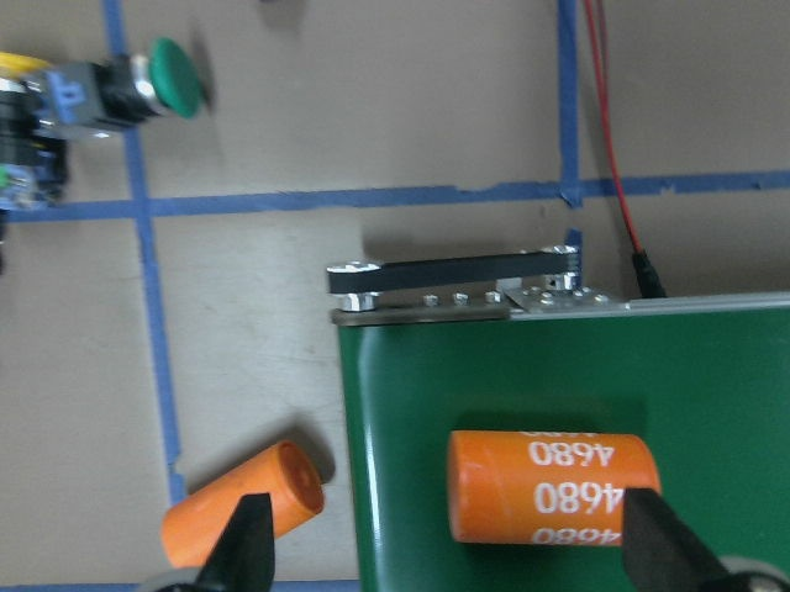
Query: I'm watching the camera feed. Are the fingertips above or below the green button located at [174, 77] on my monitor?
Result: The fingertips appear below the green button located at [174, 77] in the image.
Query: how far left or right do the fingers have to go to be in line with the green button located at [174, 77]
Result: Best guess: 12.1 centimeters to the left.
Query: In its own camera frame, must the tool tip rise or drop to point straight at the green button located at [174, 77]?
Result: Looks like up.
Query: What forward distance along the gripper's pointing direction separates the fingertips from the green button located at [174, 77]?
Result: That'd be 13.3 centimeters.
